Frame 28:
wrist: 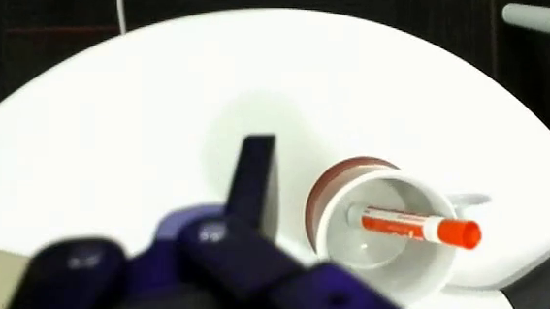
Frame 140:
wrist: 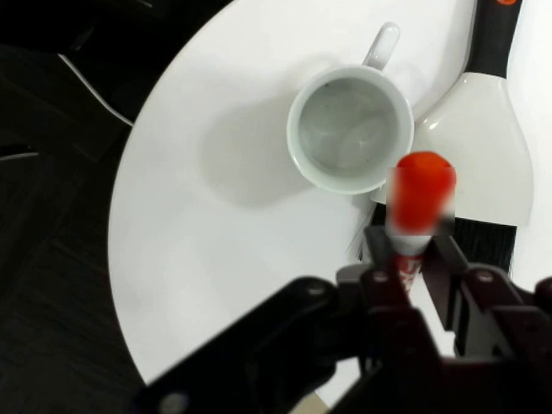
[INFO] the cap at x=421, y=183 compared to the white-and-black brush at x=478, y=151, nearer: The cap
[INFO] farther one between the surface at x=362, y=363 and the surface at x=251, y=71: The surface at x=251, y=71
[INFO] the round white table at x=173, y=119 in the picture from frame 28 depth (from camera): 0.532 m
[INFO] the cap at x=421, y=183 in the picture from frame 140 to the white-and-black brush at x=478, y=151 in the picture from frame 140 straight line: 0.306 m
